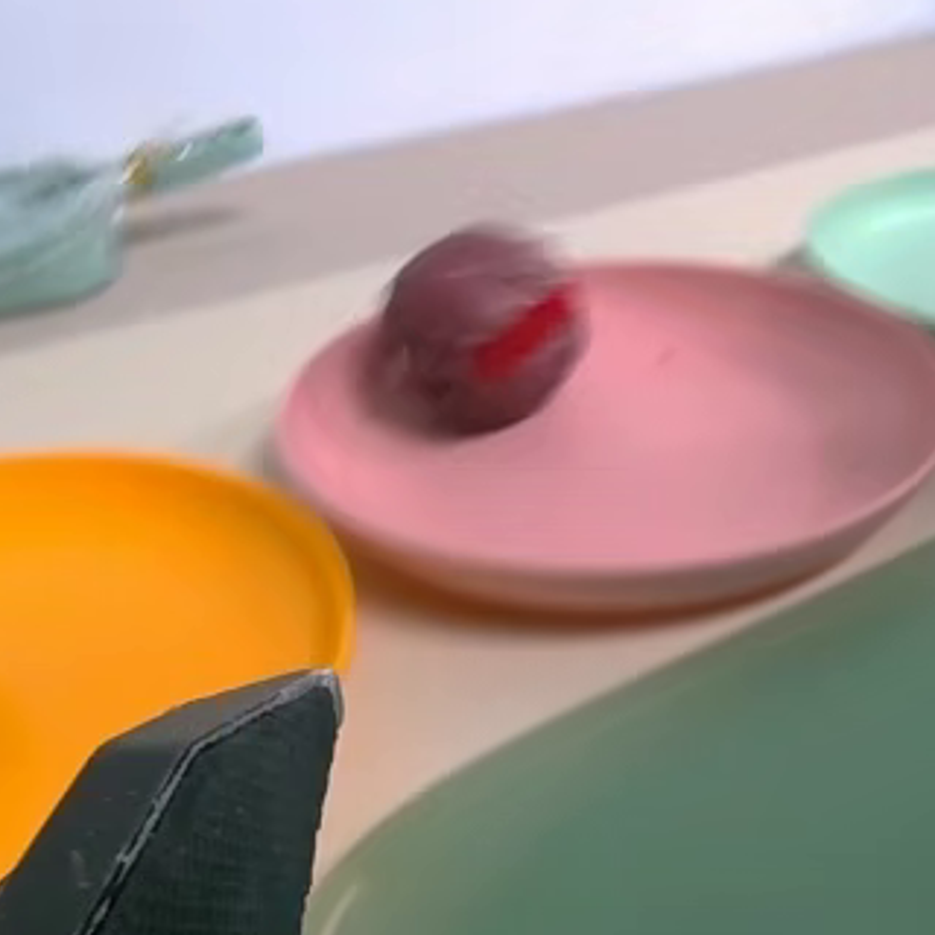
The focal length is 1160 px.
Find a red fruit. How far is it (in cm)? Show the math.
Position in the image: (483, 319)
Endpoints: (409, 401), (552, 258)
Size in the image = √((552 - 409)² + (401 - 258)²) = 202 px
Actual size ≈ 6.3 cm
Depth = focal length × actual size / size in the image = 1160 × 6.3 / 202 = 36.2 cm
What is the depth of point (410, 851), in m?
0.218
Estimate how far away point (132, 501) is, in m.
0.309
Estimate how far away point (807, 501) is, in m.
0.317
